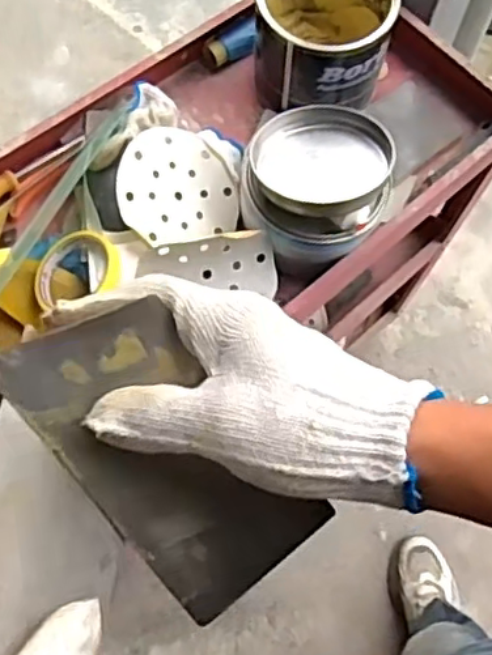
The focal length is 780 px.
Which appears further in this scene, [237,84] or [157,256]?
[237,84]

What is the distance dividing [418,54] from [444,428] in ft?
2.343

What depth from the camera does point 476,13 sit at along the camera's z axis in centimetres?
101.2

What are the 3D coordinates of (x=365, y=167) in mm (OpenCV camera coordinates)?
(118, -157, 751)

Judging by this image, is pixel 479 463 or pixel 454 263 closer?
pixel 479 463

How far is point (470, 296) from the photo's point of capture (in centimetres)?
157.1

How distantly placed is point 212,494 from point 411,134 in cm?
64.7

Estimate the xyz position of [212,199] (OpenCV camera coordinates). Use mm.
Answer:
(-35, -135, 806)

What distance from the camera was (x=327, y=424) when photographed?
297 mm

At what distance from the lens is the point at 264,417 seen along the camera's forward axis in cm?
29.6

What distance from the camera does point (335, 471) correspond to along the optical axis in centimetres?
29.7

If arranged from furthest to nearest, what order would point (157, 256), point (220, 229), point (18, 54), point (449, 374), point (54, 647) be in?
point (18, 54) > point (449, 374) > point (220, 229) > point (157, 256) > point (54, 647)

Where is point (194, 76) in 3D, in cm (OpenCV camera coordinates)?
(-6.3, -30.1, 90.4)

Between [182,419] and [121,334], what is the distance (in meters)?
0.049

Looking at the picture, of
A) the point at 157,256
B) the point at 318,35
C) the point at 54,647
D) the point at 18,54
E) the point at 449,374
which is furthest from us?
the point at 18,54

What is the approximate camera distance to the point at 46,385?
1.073ft

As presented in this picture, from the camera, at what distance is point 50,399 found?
328 millimetres

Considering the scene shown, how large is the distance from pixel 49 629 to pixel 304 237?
0.536 meters

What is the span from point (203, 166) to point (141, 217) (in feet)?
0.332

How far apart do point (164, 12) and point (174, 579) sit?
167.3 cm

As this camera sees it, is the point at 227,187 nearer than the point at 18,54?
Yes

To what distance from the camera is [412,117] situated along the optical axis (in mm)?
892

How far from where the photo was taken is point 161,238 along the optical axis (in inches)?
29.98
